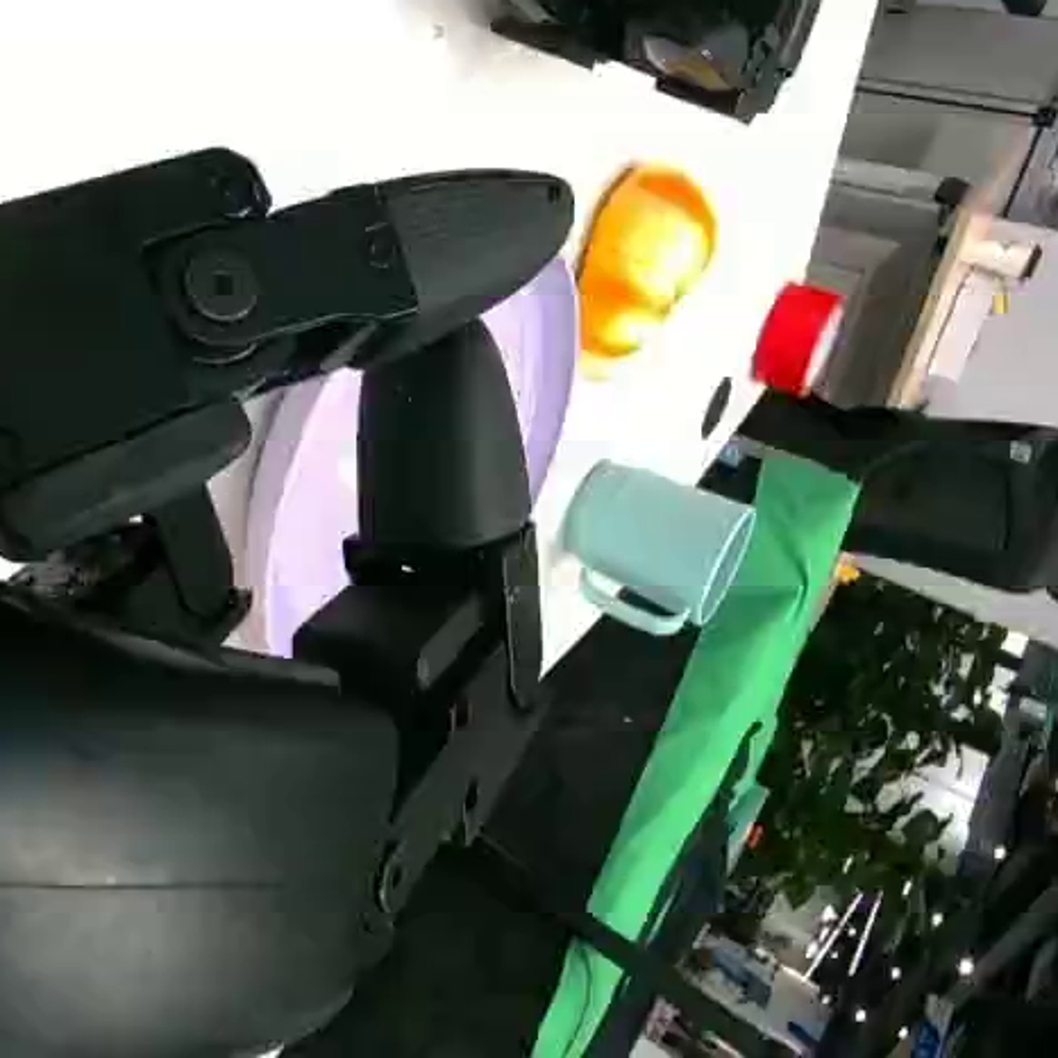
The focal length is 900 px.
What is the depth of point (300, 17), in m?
0.224
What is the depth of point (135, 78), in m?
0.193
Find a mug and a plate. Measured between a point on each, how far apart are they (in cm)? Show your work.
Mug: at (657, 548), depth ≈ 52.3 cm
Plate: at (280, 516), depth ≈ 27.5 cm
Gap in the image plane ≈ 18.5 cm
Depth gap = 52.3 − 27.5 = 24.8 cm
Distance = √(gap in the image plane² + depth gap²) = √(18.5² + 24.8²) = 30.9 cm
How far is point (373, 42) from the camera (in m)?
0.248
